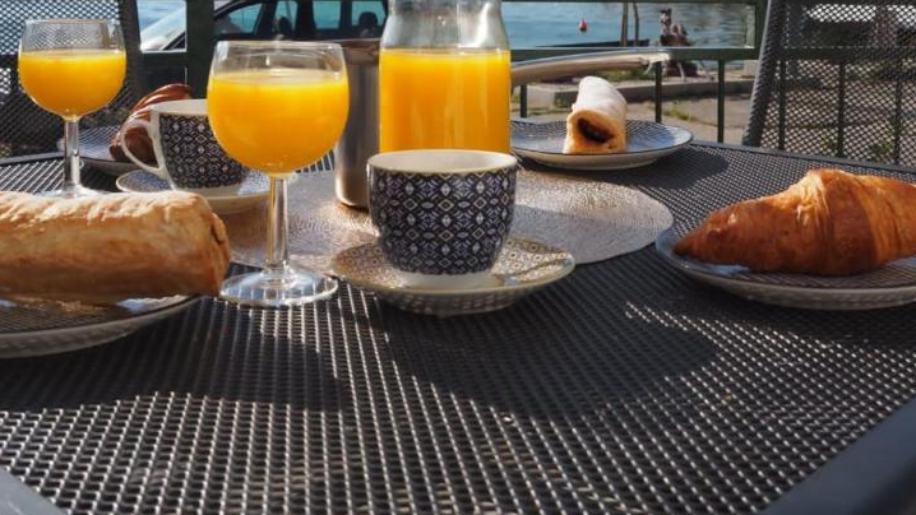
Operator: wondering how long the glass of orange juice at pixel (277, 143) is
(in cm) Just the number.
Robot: 16.4
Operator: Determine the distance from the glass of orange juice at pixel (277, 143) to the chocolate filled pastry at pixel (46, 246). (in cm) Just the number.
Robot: 17.5
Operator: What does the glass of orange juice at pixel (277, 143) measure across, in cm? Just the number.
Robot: 7.2
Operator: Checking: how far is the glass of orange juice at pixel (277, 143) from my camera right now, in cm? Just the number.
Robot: 85.7
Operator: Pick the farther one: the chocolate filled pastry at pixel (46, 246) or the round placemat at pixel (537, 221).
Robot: round placemat
